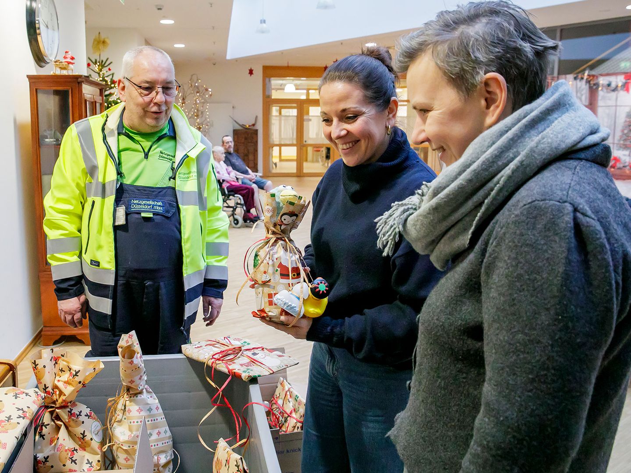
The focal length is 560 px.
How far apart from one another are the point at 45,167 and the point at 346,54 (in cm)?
1173

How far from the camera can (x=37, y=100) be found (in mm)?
4164

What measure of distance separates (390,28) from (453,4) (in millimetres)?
1508

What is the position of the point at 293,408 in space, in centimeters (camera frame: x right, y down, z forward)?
(-9, 69, 225)

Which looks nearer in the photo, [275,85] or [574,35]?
[574,35]

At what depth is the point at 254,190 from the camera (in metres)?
9.85

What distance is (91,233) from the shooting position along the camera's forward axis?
7.41 feet

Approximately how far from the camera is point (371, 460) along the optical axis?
146 centimetres

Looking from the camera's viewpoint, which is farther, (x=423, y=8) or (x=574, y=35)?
(x=423, y=8)

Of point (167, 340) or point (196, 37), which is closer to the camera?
point (167, 340)

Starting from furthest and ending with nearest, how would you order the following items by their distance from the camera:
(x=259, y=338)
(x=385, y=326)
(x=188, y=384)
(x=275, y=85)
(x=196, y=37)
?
1. (x=275, y=85)
2. (x=196, y=37)
3. (x=259, y=338)
4. (x=188, y=384)
5. (x=385, y=326)

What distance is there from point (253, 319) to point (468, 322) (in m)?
4.29

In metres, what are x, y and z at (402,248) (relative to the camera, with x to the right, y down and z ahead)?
(0.21, 0.03, 1.34)

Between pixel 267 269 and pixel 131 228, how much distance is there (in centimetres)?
98

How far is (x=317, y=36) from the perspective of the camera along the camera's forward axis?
12516 millimetres

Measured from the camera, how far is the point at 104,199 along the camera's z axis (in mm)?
2266

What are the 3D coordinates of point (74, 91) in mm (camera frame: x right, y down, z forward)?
(-1816, -1096, 4211)

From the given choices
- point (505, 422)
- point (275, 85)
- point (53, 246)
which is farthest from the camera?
point (275, 85)

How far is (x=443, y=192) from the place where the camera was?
839 mm

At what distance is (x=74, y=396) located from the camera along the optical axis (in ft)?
5.04

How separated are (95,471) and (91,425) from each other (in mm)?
126

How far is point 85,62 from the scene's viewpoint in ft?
20.5

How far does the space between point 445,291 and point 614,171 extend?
19.3 ft
